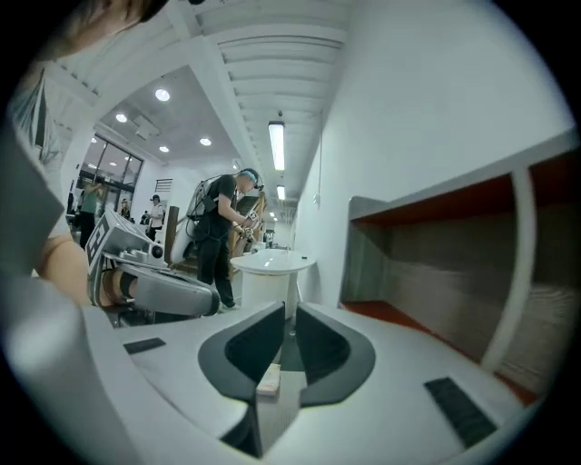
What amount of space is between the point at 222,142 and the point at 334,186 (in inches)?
229.07

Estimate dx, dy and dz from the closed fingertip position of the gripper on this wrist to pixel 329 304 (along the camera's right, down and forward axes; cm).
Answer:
(22.7, 37.5, 59.4)

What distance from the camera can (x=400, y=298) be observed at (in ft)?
0.770

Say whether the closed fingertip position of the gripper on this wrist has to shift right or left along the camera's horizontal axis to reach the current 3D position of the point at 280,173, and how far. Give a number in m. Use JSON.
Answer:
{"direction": "left", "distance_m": 0.242}

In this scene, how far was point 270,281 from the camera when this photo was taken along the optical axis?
678 mm

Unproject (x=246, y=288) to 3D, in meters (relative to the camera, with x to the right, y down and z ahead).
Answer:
(-0.246, 0.330, 0.708)

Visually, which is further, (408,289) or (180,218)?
(180,218)

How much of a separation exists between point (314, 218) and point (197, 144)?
6414 mm

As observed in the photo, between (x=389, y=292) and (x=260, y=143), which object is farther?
(x=260, y=143)

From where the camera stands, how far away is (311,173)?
6.305 feet

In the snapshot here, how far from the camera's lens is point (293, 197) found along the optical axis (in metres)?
4.160

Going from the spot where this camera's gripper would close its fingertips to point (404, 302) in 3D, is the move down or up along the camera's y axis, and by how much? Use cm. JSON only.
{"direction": "down", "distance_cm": 10.5}

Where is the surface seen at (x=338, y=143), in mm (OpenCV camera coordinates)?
(324, -582, 807)

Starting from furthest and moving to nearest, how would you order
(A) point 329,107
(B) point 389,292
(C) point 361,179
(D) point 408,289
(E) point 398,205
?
(A) point 329,107, (C) point 361,179, (B) point 389,292, (D) point 408,289, (E) point 398,205

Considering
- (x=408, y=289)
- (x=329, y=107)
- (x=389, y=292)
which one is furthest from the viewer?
(x=329, y=107)

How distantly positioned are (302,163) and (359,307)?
9.167 feet

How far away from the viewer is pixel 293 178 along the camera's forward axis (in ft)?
10.906

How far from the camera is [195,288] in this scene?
99 millimetres

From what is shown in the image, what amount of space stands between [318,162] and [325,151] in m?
0.349

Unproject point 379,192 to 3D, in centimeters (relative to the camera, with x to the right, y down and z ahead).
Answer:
(28.6, -11.7, 38.1)

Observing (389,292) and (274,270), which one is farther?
(274,270)

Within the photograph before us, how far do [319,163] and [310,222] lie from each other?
2.298 ft

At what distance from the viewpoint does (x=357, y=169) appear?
54.2 centimetres

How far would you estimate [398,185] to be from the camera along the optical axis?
299 mm

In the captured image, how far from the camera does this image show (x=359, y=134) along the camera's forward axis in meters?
0.503

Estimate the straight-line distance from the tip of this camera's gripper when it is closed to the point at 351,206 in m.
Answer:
0.284

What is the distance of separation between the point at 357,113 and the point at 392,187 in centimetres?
49.7
